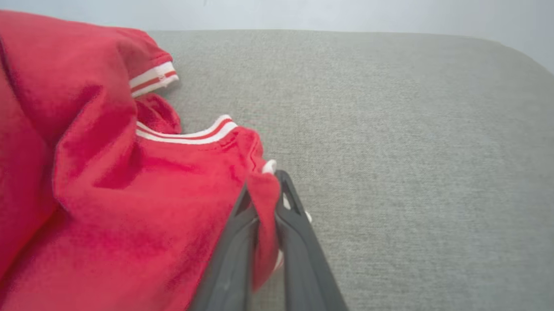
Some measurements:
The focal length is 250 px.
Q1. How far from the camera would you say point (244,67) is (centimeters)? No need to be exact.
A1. 24cm, roughly.

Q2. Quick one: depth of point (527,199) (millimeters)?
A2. About 140mm.

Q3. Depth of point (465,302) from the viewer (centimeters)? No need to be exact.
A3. 10cm or so.

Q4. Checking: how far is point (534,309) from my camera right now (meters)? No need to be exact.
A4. About 0.10m.

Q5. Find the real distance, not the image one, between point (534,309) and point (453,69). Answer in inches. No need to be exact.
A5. My estimate is 9in.

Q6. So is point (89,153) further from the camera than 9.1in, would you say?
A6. No.

